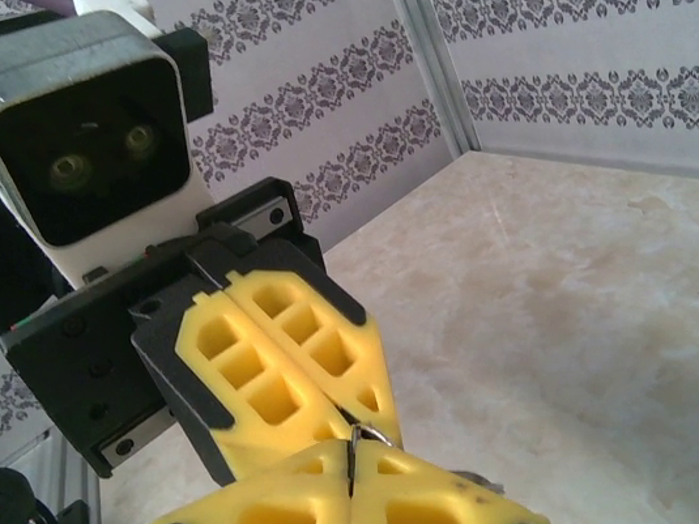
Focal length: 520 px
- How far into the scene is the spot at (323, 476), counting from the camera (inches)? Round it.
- 3 inches
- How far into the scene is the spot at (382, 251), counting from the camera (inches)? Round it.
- 28 inches
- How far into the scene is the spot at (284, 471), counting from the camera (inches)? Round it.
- 3 inches
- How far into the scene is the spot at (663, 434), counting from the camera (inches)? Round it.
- 13 inches
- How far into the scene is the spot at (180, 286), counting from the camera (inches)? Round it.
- 6 inches
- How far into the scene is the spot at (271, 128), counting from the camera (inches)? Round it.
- 30 inches
